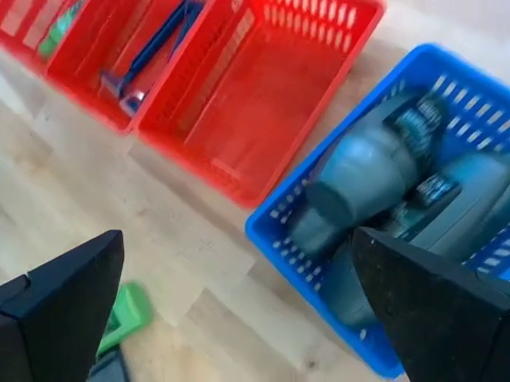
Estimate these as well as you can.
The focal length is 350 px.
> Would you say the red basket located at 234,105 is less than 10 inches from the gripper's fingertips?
Yes.
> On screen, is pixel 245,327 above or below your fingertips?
Below.
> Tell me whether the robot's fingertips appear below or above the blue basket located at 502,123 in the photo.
Below.
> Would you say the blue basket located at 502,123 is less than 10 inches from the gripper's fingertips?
Yes.
